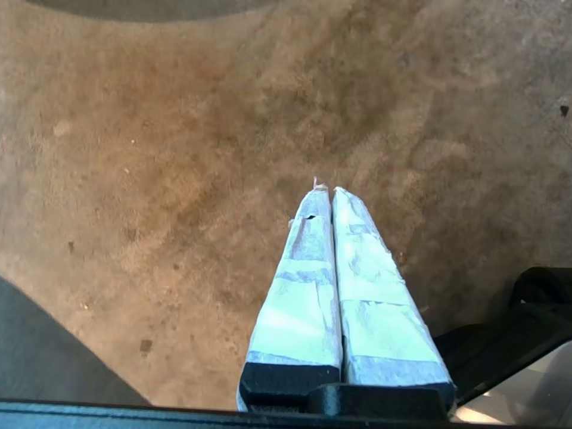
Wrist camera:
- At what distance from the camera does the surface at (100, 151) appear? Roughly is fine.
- 0.56 m
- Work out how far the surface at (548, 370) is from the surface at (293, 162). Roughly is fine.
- 0.38 m
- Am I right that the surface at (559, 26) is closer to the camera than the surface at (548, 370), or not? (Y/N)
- N
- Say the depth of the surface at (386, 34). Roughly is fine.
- 0.52 m
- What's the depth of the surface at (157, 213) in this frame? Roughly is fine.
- 0.57 m
